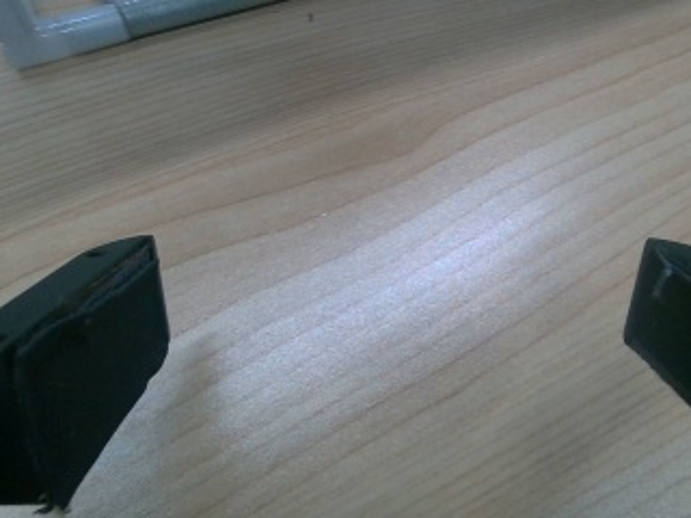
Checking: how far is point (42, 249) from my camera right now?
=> around 12.5 cm
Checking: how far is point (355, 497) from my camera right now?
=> around 10.2 cm
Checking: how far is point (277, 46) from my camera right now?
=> around 16.3 cm
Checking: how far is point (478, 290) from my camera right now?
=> around 12.6 cm
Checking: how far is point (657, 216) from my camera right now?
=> around 14.1 cm
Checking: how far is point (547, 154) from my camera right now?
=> around 14.9 cm
